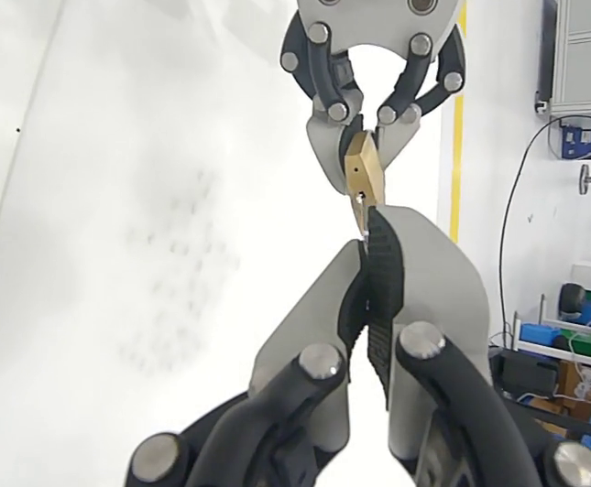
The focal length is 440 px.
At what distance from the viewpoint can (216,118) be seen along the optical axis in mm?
329

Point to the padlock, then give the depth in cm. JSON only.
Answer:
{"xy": [360, 167], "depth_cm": 19.3}

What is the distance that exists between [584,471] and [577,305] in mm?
4396

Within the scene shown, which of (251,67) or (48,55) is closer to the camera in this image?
(48,55)

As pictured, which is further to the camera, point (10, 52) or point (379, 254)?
point (10, 52)

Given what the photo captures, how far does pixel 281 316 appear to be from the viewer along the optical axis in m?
0.40

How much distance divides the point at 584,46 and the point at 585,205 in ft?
6.86

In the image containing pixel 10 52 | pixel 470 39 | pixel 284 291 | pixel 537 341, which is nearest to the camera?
pixel 10 52

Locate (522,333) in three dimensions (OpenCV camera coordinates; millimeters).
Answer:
(1623, 634, 2932)

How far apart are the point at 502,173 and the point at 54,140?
2.73 meters

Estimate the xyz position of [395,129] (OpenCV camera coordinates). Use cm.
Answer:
(4.9, -5.4, 20.3)

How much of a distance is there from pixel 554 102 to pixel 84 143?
3351mm

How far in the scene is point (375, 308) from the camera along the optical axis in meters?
0.11

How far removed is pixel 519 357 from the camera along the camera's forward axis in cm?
215.8

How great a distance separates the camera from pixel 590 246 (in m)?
4.55

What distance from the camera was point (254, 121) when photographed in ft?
1.16

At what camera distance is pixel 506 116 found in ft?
8.29

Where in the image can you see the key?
(360, 213)

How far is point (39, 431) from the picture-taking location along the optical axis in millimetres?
272
